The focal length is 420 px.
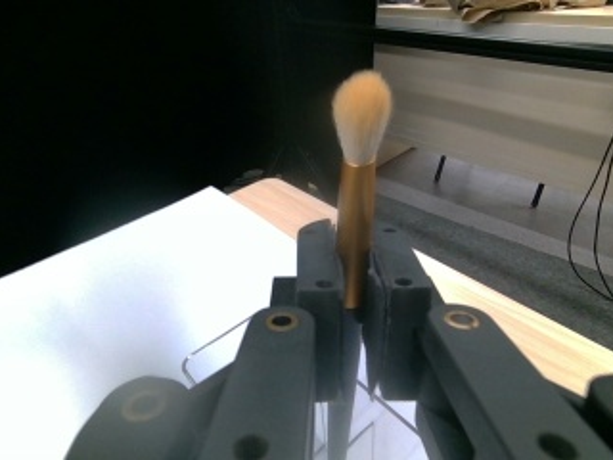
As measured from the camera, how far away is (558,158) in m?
1.22

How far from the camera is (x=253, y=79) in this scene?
3.908 ft

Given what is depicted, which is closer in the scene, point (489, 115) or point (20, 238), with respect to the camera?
point (20, 238)

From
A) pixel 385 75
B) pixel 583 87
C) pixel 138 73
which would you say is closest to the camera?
pixel 138 73

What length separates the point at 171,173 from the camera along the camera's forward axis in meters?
1.09

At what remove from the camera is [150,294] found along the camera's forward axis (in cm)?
41.8

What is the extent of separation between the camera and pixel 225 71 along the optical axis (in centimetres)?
111.0

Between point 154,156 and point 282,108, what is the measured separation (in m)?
0.43

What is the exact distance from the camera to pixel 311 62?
121.4 centimetres

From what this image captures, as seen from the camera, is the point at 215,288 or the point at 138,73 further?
the point at 138,73

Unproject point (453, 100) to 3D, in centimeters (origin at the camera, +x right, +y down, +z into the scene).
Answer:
(49.1, -43.3, 138.6)

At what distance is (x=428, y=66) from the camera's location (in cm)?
139.4

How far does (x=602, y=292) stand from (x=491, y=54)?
83.0 cm

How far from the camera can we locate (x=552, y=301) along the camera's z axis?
122.8 cm

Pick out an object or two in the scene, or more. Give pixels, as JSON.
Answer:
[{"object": "makeup brush", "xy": [357, 192]}]

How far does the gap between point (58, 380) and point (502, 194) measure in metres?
1.72

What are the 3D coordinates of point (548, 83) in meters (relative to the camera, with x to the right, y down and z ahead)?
(0.678, -0.410, 1.150)

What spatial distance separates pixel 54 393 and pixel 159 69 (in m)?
0.84
